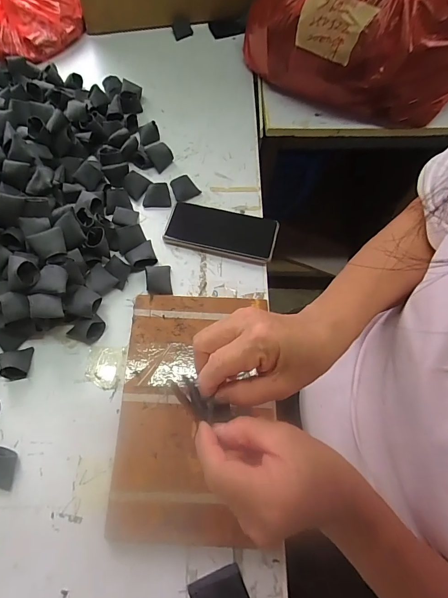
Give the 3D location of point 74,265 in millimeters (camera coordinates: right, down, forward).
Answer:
(-199, -45, 432)

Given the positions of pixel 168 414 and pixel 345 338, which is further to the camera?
pixel 168 414

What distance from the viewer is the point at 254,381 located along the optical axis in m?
0.26

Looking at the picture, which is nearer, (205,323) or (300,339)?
(300,339)

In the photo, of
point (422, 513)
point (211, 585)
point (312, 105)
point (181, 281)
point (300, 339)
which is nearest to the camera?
point (300, 339)

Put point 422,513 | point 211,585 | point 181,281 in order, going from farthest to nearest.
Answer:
1. point 181,281
2. point 211,585
3. point 422,513

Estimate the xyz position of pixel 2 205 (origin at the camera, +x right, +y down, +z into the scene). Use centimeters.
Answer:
(-28.4, -11.9, 40.6)

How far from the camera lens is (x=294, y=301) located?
50.66 inches

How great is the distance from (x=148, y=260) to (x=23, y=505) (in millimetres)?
326

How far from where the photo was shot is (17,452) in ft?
1.25

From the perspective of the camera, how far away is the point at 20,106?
52.0 centimetres

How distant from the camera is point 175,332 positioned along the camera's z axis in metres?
0.44

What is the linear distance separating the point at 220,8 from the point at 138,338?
1247mm

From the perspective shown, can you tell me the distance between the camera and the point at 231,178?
1.870 ft

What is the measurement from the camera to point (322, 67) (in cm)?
53.9

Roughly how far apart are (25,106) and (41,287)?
344mm

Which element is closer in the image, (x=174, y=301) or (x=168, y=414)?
(x=168, y=414)

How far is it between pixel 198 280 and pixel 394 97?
0.44m

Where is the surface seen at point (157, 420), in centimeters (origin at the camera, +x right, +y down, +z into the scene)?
(-8.0, 14.1, 39.7)

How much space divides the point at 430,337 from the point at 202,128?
1.724ft

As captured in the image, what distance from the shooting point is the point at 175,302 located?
45.9 cm

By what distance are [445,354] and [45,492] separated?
41.0cm

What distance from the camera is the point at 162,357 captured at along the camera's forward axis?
430 mm
